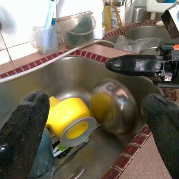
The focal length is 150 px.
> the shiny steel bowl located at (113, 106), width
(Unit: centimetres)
11.6 centimetres.
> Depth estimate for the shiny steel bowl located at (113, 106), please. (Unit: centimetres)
31.2 centimetres.
